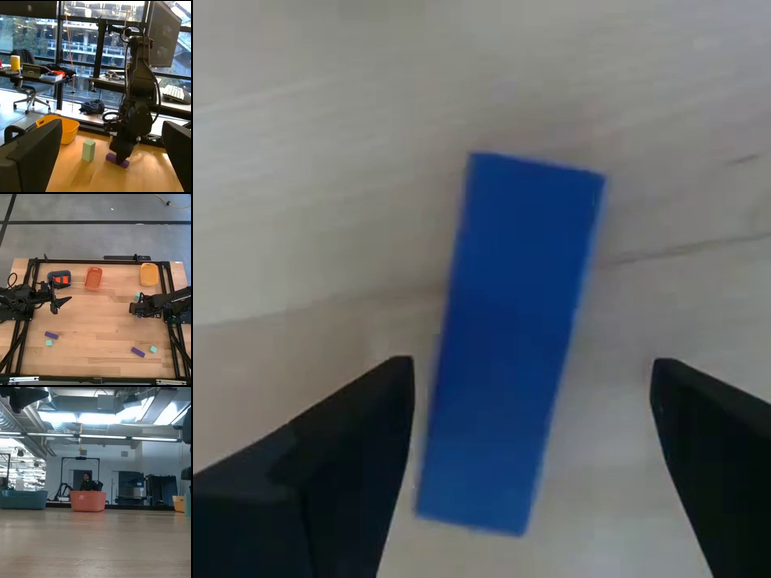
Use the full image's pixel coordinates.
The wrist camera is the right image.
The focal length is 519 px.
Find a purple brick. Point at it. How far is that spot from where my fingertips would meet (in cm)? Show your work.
Where the fingertips would meet: at (539, 372), depth ≈ 10.9 cm
Purple brick: at (513, 336), depth ≈ 10.3 cm
Forward = object depth - fingertip depth = 10.3 - 10.9 = -0.6 cm
Right of the fingertips ≈ -0.6 cm
Down from the fingertips ≈ -0.8 cm
Total distance = √(forward² + right² + down²) = √((-0.6)² + (-0.6)² + (-0.8)²) = 1.2 cm
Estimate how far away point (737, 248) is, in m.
0.11
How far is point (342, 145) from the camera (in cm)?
11.7
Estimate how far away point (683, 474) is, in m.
0.09
